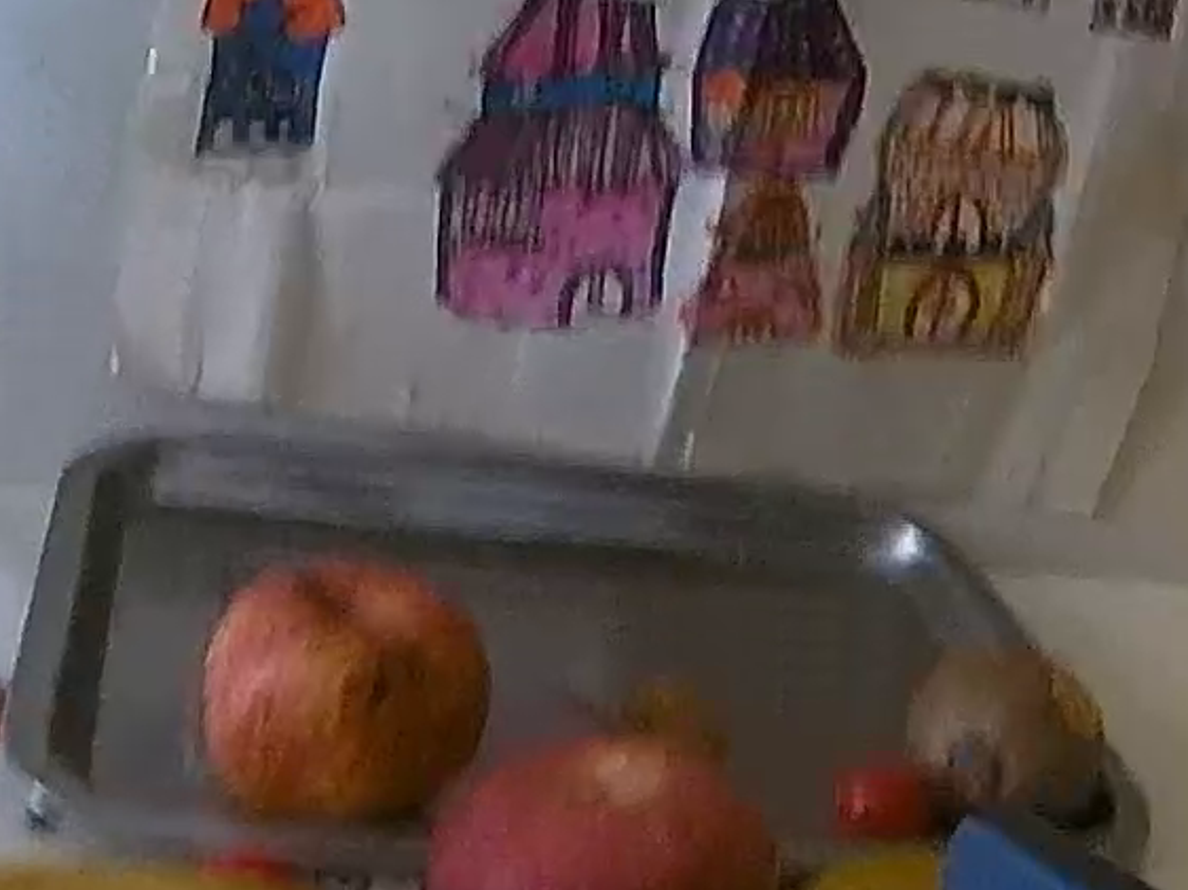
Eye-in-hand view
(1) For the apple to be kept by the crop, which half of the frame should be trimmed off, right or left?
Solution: Right
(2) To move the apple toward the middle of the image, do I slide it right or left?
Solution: Right
